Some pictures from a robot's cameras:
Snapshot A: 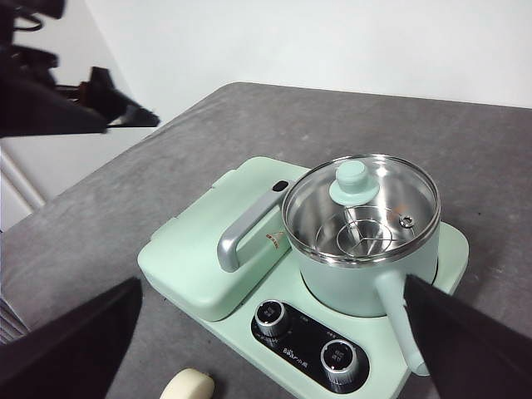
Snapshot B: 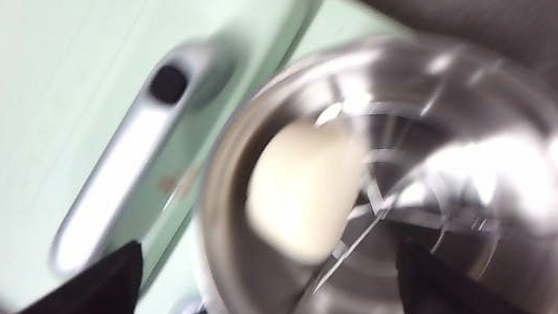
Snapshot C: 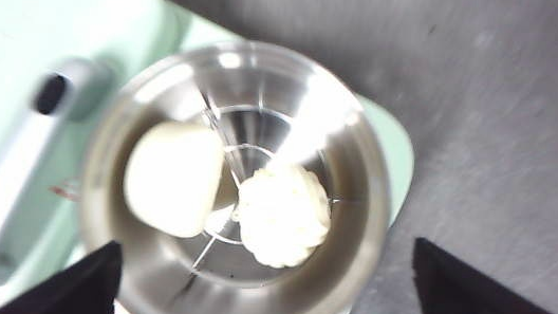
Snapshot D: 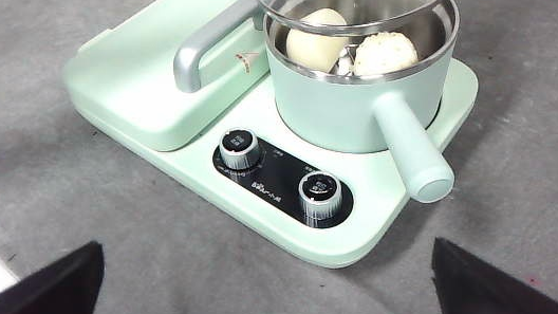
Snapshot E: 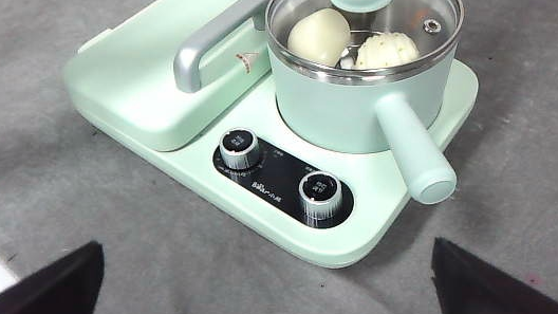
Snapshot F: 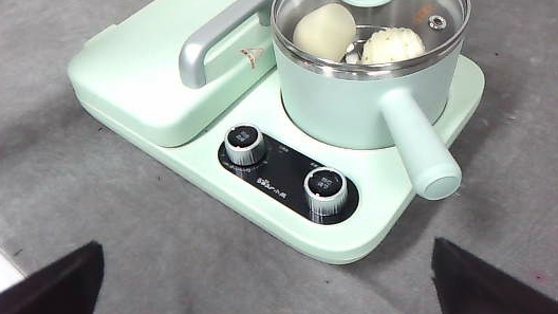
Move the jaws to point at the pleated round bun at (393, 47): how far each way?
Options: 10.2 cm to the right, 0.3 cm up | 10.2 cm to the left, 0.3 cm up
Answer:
10.2 cm to the right, 0.3 cm up
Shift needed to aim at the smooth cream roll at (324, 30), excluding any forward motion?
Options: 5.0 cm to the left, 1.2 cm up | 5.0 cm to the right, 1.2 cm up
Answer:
5.0 cm to the right, 1.2 cm up
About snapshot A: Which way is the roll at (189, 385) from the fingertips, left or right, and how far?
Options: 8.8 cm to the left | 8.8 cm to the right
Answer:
8.8 cm to the left
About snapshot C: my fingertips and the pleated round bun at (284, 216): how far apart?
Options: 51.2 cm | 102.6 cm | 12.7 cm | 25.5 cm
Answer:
12.7 cm
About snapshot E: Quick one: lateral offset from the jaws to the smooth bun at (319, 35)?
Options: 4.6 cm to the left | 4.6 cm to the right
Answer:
4.6 cm to the right
